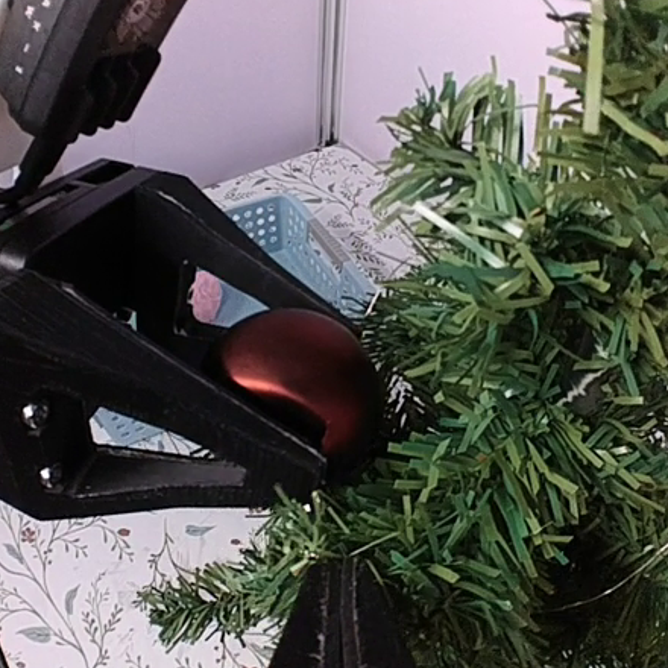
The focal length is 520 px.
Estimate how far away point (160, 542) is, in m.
0.397
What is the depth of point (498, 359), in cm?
9.8
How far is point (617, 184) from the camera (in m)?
0.075
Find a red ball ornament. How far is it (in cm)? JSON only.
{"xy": [293, 371], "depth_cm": 11.2}
